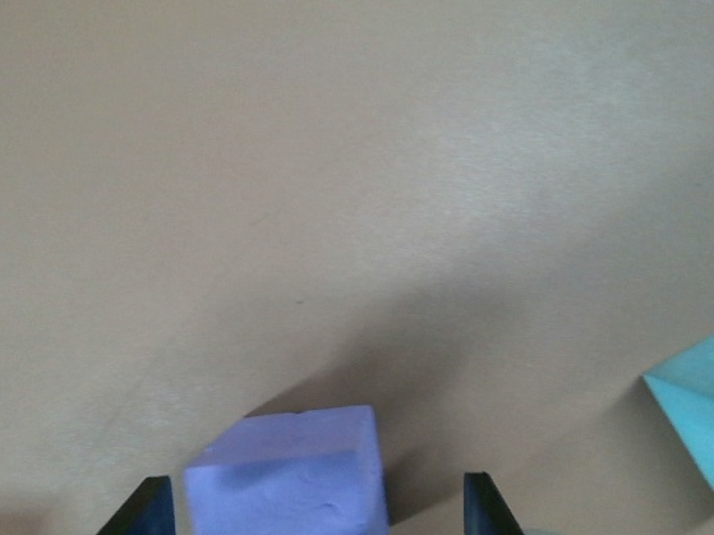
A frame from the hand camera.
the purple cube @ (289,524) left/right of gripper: left
